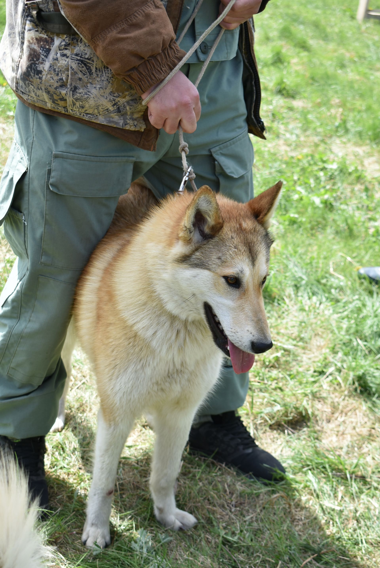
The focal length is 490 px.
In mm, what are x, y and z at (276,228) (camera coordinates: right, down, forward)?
(812, -520, 4648)

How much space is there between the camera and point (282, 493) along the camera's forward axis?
2.84m

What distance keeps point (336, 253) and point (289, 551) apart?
2.66 m

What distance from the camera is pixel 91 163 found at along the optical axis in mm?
2066

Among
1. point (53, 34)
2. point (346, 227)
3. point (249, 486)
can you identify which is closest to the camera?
point (53, 34)

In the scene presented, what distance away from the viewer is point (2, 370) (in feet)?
8.02

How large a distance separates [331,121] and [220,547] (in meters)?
5.55

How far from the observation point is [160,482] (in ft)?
8.38

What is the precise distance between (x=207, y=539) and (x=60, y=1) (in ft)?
8.28

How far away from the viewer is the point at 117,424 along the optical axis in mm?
2291

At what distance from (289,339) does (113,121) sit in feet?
7.52

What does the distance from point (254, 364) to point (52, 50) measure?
2.44 meters

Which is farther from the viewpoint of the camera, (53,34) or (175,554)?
(175,554)

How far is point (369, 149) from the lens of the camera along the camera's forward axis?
20.5 feet

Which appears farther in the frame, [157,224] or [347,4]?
[347,4]

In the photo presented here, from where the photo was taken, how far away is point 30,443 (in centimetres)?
262

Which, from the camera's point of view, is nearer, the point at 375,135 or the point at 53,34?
the point at 53,34

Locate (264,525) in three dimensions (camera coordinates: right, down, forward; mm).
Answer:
(399, 1301, 2650)

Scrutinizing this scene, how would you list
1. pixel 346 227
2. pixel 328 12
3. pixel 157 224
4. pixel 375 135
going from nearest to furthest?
pixel 157 224 → pixel 346 227 → pixel 375 135 → pixel 328 12

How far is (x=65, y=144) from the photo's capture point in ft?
6.69

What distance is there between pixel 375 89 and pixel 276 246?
4.47 meters

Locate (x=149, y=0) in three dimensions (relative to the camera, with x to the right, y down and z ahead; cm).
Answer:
(-15, -104, 180)

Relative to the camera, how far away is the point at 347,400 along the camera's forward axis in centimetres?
345
